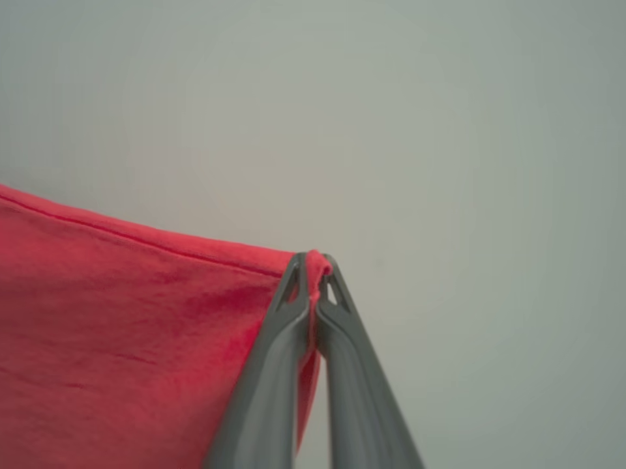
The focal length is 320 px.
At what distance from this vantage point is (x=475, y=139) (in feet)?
1.06

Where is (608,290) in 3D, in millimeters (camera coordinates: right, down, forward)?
(309, 59, 337)

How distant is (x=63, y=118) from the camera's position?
0.31 metres

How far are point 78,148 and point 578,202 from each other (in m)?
0.51

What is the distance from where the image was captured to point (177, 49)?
0.31 m

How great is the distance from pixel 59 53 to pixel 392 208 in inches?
14.70

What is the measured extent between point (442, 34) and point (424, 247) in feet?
0.69

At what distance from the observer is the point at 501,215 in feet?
1.08

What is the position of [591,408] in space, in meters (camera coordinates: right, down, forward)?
(0.298, 0.187, 0.342)

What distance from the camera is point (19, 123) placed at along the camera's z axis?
0.31m

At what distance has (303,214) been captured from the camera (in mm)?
330

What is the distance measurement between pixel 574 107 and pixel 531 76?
5.3 cm

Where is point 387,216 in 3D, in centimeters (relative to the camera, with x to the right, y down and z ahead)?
(7.5, -1.8, 33.1)

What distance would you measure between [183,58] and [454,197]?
0.30 m

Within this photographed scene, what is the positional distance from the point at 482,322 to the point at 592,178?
0.18 meters

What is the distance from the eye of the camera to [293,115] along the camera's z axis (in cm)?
31.3

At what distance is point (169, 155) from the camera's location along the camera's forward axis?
318 millimetres

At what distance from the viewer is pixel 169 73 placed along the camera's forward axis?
0.31 metres
